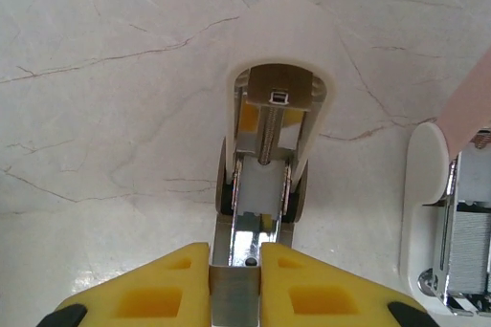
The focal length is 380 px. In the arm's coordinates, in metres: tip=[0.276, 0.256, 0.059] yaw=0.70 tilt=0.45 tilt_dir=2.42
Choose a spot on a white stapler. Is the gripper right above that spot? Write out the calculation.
White stapler: at (275, 84)
Going straight down, the gripper lands at: (233, 265)
Error right in the image ≈ 0.010 m
Error up in the image ≈ 0.043 m
Image right, in the arm's axes = (cos(yaw), sin(yaw)) = (cos(0.70), sin(0.70)) = (0.765, 0.644)
Image up, in the arm's axes = (-sin(yaw), cos(yaw)) = (-0.644, 0.765)
Move = error right × image right + error up × image up = 0.010 × (0.765, 0.644) + 0.043 × (-0.644, 0.765) = (-0.020, 0.039) m
New position = tip + move = (0.276, 0.256) + (-0.020, 0.039) = (0.256, 0.295) m
Length of the move = √((-0.020)² + 0.039²) = 0.044 m
Lined up (within 0.02 m)? 0.044 ≥ 0.02, so no
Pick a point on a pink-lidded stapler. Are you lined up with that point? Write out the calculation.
Pink-lidded stapler: at (461, 218)
Going straight down, the gripper lands at: (233, 265)
Error right in the image ≈ 0.068 m
Error up in the image ≈ 0.005 m
Image right, in the arm's axes = (cos(yaw), sin(yaw)) = (cos(0.70), sin(0.70)) = (0.765, 0.644)
Image up, in the arm's axes = (-sin(yaw), cos(yaw)) = (-0.644, 0.765)
Move = error right × image right + error up × image up = 0.068 × (0.765, 0.644) + 0.005 × (-0.644, 0.765) = (0.049, 0.048) m
New position = tip + move = (0.276, 0.256) + (0.049, 0.048) = (0.325, 0.304) m
Length of the move = √(0.049² + 0.048²) = 0.069 m
Lined up (within 0.02 m)? 0.069 ≥ 0.02, so no
